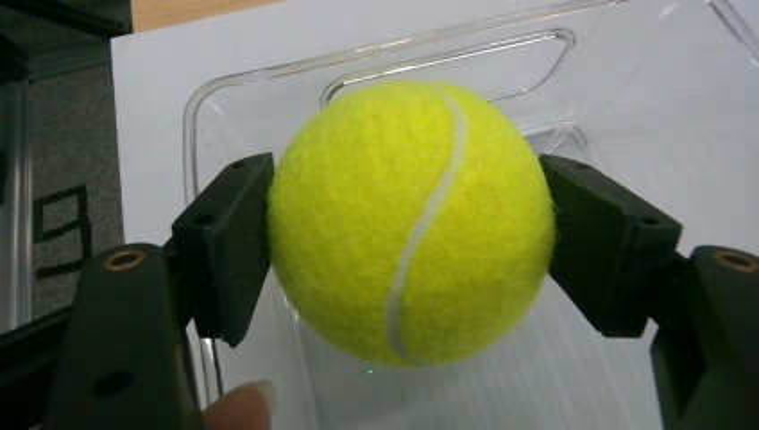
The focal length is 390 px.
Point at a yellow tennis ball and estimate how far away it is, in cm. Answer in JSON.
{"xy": [412, 233], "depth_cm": 7.6}
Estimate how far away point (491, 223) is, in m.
0.079
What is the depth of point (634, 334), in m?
0.083
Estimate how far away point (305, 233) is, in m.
0.085
